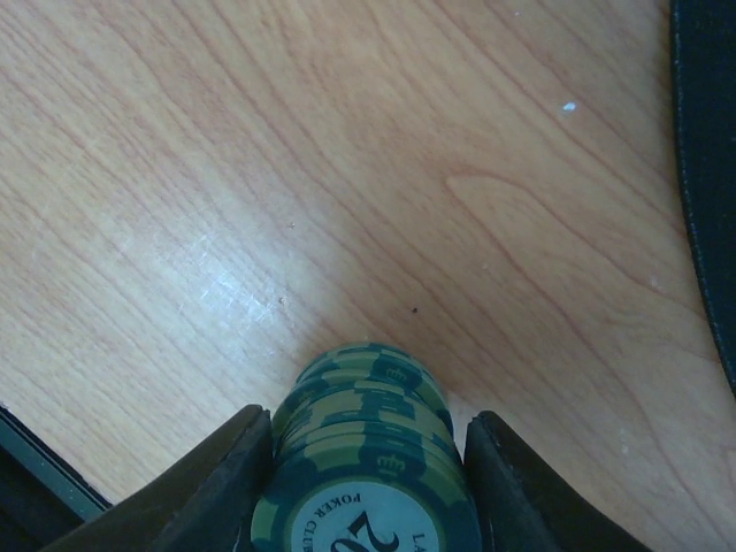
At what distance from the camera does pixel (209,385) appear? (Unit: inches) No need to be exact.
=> 5 inches.
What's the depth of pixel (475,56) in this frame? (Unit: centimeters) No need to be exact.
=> 10 centimeters.
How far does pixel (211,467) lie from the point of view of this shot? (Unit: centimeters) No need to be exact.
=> 6 centimeters.
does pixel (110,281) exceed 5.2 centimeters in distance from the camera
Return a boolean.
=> True
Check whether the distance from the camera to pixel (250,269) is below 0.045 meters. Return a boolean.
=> False
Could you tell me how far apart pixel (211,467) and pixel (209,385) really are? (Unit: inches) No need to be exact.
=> 2 inches.
